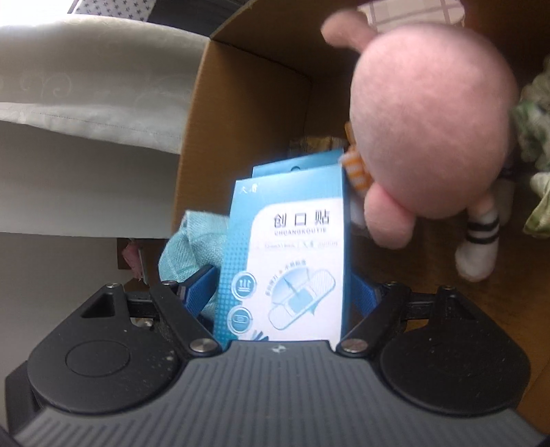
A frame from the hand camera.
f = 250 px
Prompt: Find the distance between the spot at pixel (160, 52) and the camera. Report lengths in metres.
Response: around 0.478 metres

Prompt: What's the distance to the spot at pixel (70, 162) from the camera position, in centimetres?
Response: around 43.5 centimetres

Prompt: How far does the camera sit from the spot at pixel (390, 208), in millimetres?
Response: around 105 millimetres

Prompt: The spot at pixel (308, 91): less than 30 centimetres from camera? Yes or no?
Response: yes

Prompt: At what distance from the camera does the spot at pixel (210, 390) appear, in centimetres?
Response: around 4.2 centimetres

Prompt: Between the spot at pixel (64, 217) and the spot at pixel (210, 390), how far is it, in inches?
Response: around 25.1 inches

